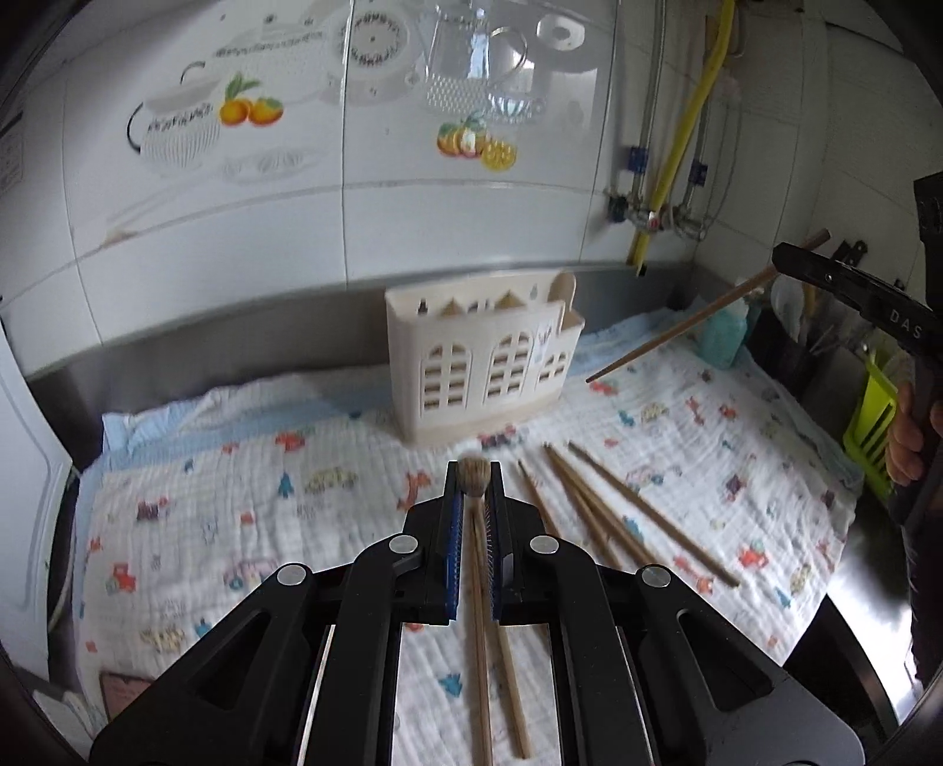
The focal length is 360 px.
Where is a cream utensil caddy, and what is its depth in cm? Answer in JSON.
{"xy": [481, 377], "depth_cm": 32.6}
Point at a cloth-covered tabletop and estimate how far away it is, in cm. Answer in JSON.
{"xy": [248, 531], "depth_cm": 24.9}
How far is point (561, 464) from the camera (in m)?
0.337
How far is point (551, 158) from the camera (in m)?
0.387
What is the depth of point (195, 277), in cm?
28.7
